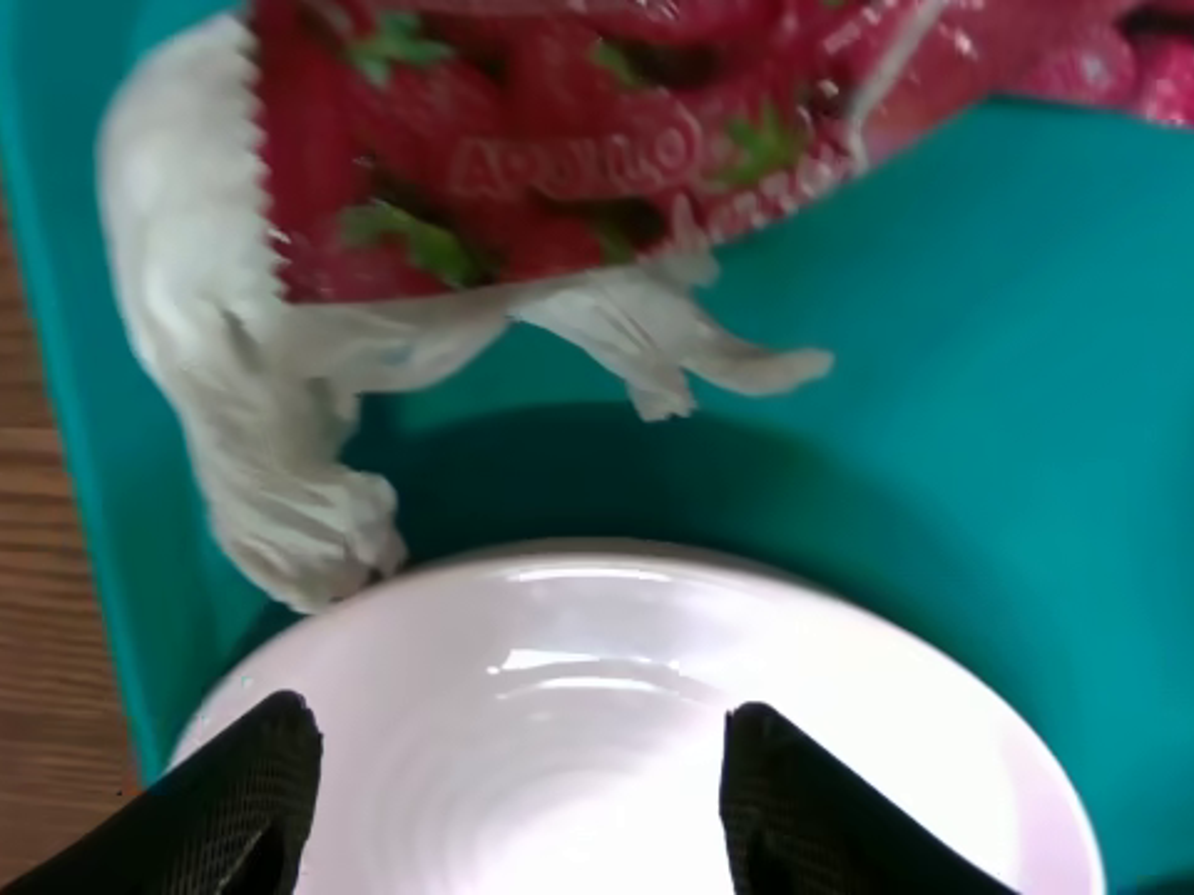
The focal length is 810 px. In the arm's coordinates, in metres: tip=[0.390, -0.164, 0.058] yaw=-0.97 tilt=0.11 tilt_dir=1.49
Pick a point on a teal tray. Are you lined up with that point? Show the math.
Teal tray: pixel (1026, 483)
Spot straight below the gripper: (538, 563)
Error right in the image ≈ 0.084 m
Error up in the image ≈ 0.011 m
Image right, in the arm's axes = (cos(yaw), sin(yaw)) = (cos(-0.97), sin(-0.97)) = (0.565, -0.825)
Image up, in the arm's axes = (-sin(yaw), cos(yaw)) = (0.825, 0.565)
Move = error right * image right + error up * image up = 0.084 * (0.565, -0.825) + 0.011 * (0.825, 0.565) = (0.057, -0.063) m
Goal = tip + move = (0.390, -0.164) + (0.057, -0.063) = (0.447, -0.227) m
Distance to move = sqrt(0.057^2 + (-0.063)^2) = 0.085 m
Lined up (within 0.02 m)? 0.085 >= 0.02, so no
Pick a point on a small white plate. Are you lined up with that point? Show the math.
Small white plate: pixel (523, 682)
Spot straight below the gripper: (538, 563)
Error right in the image ≈ -0.003 m
Error up in the image ≈ -0.034 m
Image right, in the arm's axes = (cos(yaw), sin(yaw)) = (cos(-0.97), sin(-0.97)) = (0.565, -0.825)
Image up, in the arm's axes = (-sin(yaw), cos(yaw)) = (0.825, 0.565)
Move = error right * image right + error up * image up = -0.003 * (0.565, -0.825) + (-0.034) * (0.825, 0.565) = (-0.030, -0.017) m
Goal = tip + move = (0.390, -0.164) + (-0.030, -0.017) = (0.360, -0.181) m
Distance to move = sqrt((-0.030)^2 + (-0.017)^2) = 0.034 m
Lined up (within 0.02 m)? 0.034 >= 0.02, so no
